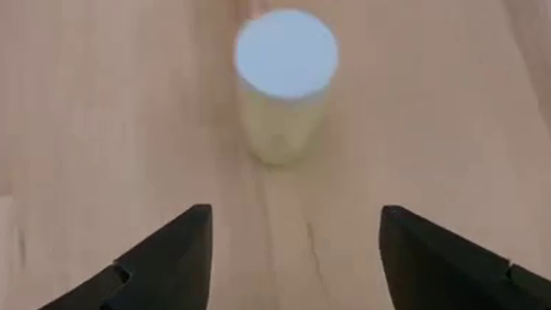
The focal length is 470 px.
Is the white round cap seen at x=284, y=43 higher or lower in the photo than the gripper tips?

Higher

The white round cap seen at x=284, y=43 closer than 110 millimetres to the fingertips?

Yes

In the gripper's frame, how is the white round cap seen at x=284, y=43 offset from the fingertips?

4 millimetres to the left, 37 millimetres up and 32 millimetres forward

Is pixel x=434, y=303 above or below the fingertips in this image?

Below

